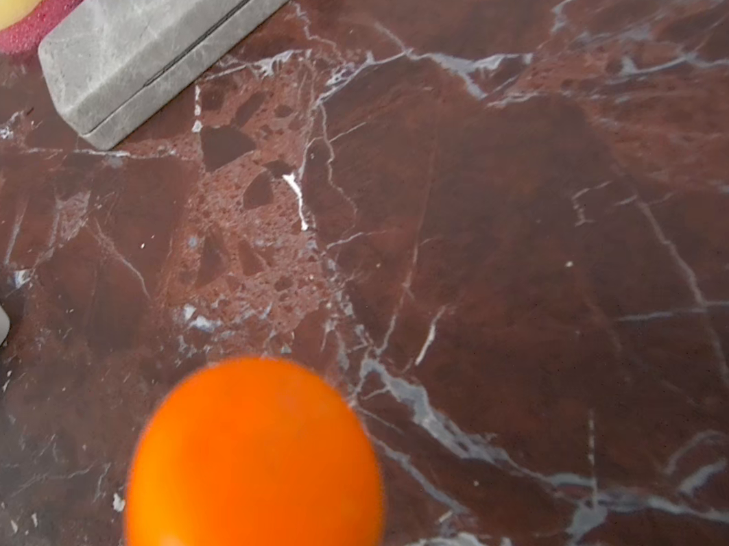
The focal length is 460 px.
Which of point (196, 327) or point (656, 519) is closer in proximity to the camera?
point (656, 519)

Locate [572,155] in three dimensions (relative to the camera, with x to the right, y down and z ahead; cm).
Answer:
(6.6, -3.7, 17.8)

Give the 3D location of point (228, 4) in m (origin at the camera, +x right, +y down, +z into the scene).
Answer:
(-0.063, -0.119, 0.203)

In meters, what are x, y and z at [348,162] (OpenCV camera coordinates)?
(-0.008, -0.042, 0.193)

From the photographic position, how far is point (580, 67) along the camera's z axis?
0.187 meters

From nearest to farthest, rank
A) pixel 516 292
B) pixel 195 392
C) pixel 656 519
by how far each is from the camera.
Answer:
1. pixel 195 392
2. pixel 656 519
3. pixel 516 292

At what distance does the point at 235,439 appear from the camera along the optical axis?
0.067 m

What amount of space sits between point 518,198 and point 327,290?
71mm

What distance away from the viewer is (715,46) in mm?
181

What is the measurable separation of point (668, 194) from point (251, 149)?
14.6 centimetres

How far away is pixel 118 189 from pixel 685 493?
230 mm

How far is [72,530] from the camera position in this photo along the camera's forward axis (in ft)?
0.539

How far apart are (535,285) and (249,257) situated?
0.332ft

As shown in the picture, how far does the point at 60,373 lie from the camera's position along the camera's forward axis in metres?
0.187

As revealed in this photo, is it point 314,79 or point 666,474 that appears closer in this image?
point 666,474

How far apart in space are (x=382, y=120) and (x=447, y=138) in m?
0.026

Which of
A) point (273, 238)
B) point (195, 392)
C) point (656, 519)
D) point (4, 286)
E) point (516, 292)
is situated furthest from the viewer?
point (4, 286)

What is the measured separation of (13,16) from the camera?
0.802 feet

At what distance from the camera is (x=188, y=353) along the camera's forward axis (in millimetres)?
179

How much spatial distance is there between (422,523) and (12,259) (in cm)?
22.6

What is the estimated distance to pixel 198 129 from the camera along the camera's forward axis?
0.214 metres

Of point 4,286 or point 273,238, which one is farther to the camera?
point 4,286

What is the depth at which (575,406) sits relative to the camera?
155mm
